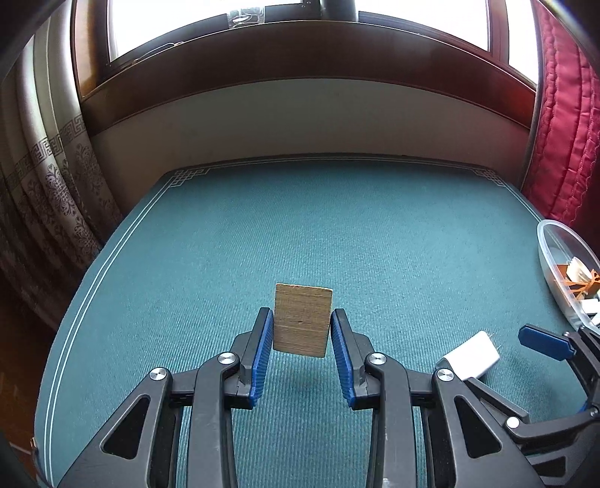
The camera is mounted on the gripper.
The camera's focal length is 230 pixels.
Q1. Quick check: how far is the point at (x=490, y=259) from the flat brown wooden block at (x=302, y=319)?
A) 9.4 inches
B) 14.8 inches
A1. A) 9.4 inches

Q2. In this image, which is closer: the point at (x=227, y=292) or the flat brown wooden block at (x=302, y=319)?
A) the flat brown wooden block at (x=302, y=319)
B) the point at (x=227, y=292)
A2. A) the flat brown wooden block at (x=302, y=319)

Q3. Is the point at (x=490, y=259) less than 3.9 inches out from the lens?
A) Yes
B) No
A3. B) No

Q4. Need depth of the point at (x=172, y=380) from the camera.
A) 2.6 inches
B) 1.5 inches
A4. A) 2.6 inches

Q5. depth of the point at (x=404, y=180) relative to the point at (x=262, y=431), how much more
A) 14.8 inches
B) 8.7 inches
A5. B) 8.7 inches

Q6. Which sits in front relative to the camera, the point at (x=321, y=337) or the point at (x=406, y=209)?
A) the point at (x=321, y=337)
B) the point at (x=406, y=209)
A6. A) the point at (x=321, y=337)

